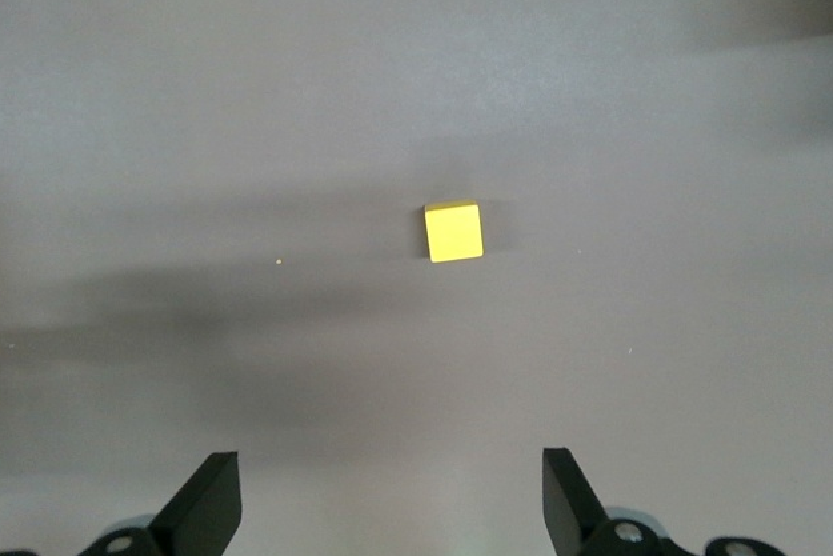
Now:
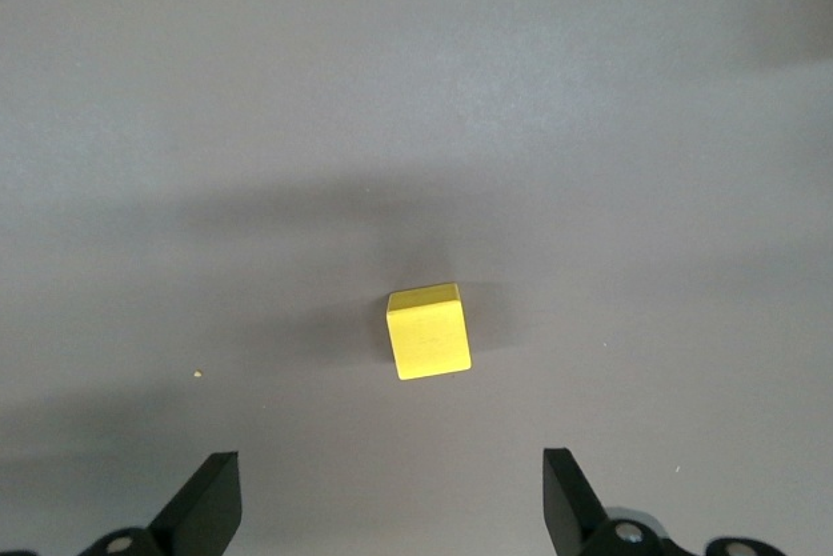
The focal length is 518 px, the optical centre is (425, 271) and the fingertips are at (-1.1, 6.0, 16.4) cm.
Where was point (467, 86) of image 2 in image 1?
[488, 54]
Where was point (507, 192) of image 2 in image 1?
[513, 134]
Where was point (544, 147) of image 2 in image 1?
[542, 102]
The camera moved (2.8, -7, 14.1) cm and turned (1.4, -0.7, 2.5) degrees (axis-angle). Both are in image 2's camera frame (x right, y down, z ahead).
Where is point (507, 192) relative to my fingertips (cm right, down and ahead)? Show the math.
In image 1: (513, 134)
Lens distortion: small
With the camera's turn undone = (513, 134) rotated by (-1.4, 0.7, -2.5) degrees = (513, 143)
Disparity in y = 143 − 192 = -49 px
Pixels from centre = 143 − 271 = -128 px
Depth = (focal length × move down − pixels from centre × move ahead) ÷ disparity = (518 × (-7) − (-128) × 14.1) ÷ (-49) = (-3626 − (-1804.8)) ÷ (-49) = -1821.2 ÷ (-49) = 37.2 cm
Right of the camera = (x − centre x) × depth ÷ focal length = (507 − 425) × 37.2 ÷ 518 = 5.9 cm
Down from the camera = (y − centre y) × depth ÷ focal length = (192 − 271) × 37.2 ÷ 518 = -5.7 cm
Offset = (right, down, depth) − fingertips = (5.9, -5.7, 37.2) − (-1.1, 6.0, 16.4) = (7.0, -11.7, 20.8) cm
Between the fingers? no
